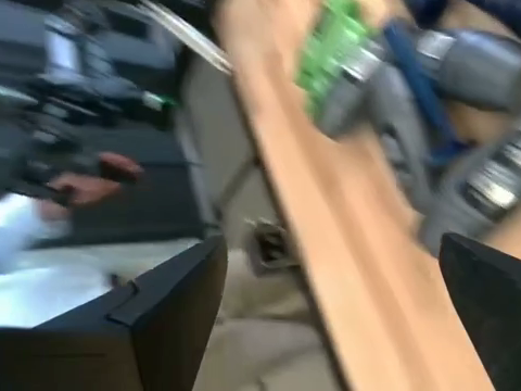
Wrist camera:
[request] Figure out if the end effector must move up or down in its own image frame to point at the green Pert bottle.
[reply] up
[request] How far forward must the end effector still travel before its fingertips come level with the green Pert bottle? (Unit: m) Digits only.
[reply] 0.262
